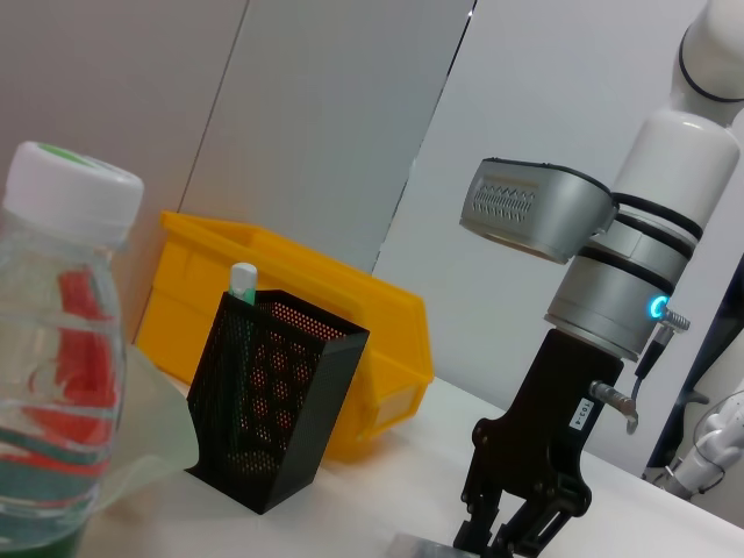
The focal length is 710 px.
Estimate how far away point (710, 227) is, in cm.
79.4
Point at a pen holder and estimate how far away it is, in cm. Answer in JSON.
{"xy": [273, 407], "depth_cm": 40.0}
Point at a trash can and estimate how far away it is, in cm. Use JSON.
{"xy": [350, 315], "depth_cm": 48.3}
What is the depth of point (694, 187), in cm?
38.9
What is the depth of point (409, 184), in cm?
91.5
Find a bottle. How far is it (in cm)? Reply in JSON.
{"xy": [58, 350], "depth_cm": 18.5}
